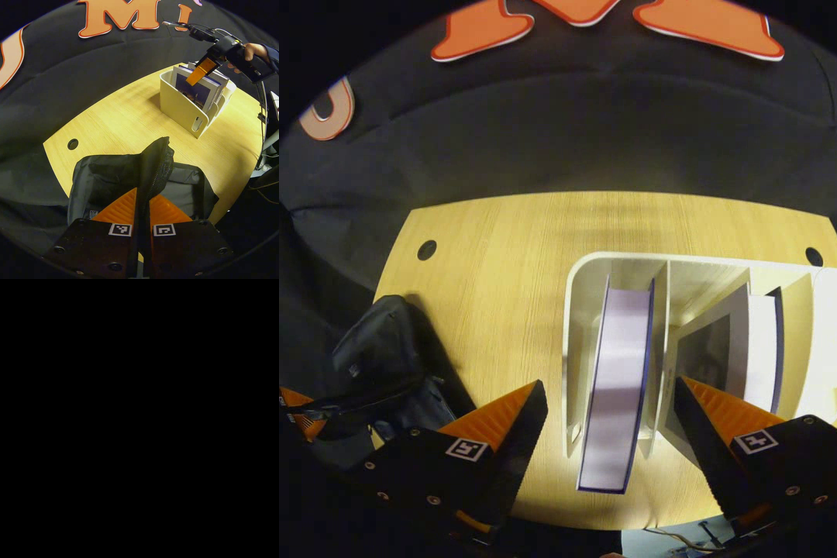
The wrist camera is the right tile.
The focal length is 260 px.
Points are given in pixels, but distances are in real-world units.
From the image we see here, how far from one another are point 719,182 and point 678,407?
1.394ft

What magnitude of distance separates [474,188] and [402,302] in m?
0.30

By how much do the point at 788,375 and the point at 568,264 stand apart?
36.8 centimetres

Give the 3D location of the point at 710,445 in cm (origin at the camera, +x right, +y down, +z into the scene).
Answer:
(6.1, 8.2, 6.8)

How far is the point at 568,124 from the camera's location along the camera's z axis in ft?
0.97

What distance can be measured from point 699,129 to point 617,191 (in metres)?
0.22

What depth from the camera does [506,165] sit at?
16.22 inches

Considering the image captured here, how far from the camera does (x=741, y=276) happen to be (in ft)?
0.60

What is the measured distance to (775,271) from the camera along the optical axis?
0.565ft

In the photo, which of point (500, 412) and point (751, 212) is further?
point (751, 212)

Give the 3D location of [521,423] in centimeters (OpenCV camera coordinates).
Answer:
(-2.1, 7.9, 10.2)

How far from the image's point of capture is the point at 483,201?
52.2 centimetres

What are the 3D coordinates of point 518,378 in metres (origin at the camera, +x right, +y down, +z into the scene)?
(-0.064, 0.164, 0.337)

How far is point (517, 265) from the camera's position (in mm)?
425

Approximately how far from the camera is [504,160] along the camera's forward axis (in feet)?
1.30

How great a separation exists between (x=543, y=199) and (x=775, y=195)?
471mm

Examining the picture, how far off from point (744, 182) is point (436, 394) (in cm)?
64.1

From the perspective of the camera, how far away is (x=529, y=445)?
102 millimetres

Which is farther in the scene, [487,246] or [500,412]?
[487,246]

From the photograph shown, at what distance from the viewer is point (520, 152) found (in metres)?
0.37

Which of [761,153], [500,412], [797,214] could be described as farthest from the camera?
[797,214]

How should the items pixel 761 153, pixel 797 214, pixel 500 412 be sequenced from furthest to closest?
pixel 797 214, pixel 761 153, pixel 500 412
